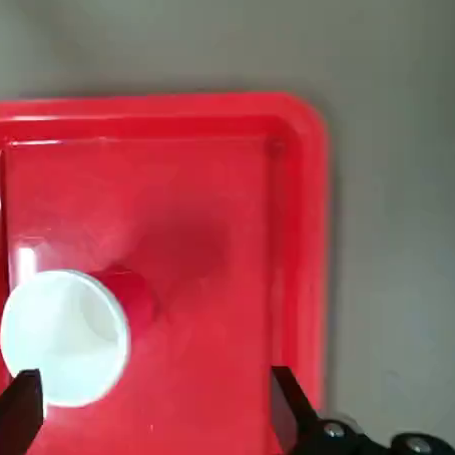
- width of the cup seen at <66, 318>, in mm? Say it as you would aloud.
- sixty-nine millimetres
- For my depth test, please say which of the red tray seen at <191, 191> and the cup seen at <66, 318> is the farther object.
- the red tray
